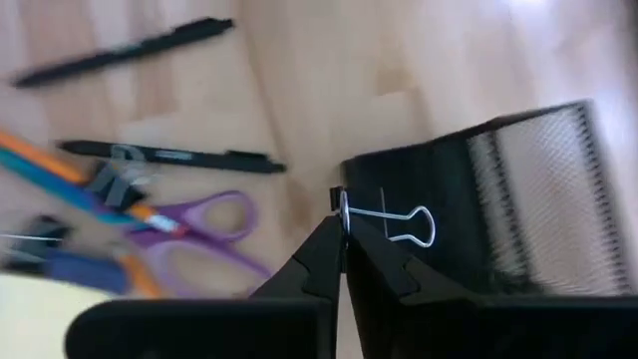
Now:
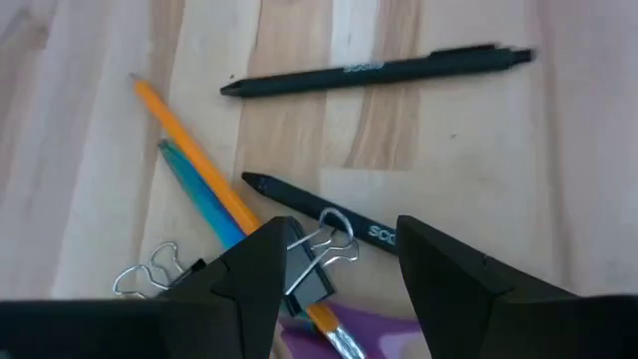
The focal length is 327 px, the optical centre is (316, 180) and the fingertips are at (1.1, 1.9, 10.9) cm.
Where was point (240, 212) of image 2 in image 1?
[68, 173]
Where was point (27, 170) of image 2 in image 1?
out of view
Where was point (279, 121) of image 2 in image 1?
[73, 98]
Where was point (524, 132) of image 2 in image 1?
[241, 74]
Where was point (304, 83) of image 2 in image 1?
[83, 67]
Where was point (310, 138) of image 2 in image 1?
[102, 105]
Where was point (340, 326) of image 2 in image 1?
[156, 214]
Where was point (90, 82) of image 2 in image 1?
out of view
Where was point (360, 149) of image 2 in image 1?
[141, 104]
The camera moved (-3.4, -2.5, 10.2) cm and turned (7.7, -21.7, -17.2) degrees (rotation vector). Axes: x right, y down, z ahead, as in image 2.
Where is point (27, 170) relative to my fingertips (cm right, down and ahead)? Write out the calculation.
Match in image 1: out of view, so can't triangulate
Estimated depth ≈ 18.3 cm
Right of the camera ≈ -16.4 cm
Down from the camera ≈ -0.6 cm
Offset = (right, down, depth) − fingertips = (-16.4, -0.6, 18.3) − (1.1, 1.9, 10.9) = (-17.5, -2.5, 7.4) cm
Between the fingers? no
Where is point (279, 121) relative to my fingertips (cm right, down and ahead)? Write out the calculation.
Match in image 1: (73, 98)
Lens distortion: small, but the shift is too small to rely on once the turn is undone
Estimated depth ≈ 16.3 cm
Right of the camera = (x − centre x) × depth ÷ focal length = (279 − 316) × 16.3 ÷ 327 = -1.8 cm
Down from the camera = (y − centre y) × depth ÷ focal length = (121 − 180) × 16.3 ÷ 327 = -2.9 cm
Offset = (right, down, depth) − fingertips = (-1.8, -2.9, 16.3) − (1.1, 1.9, 10.9) = (-2.9, -4.8, 5.4) cm
Between the fingers? no
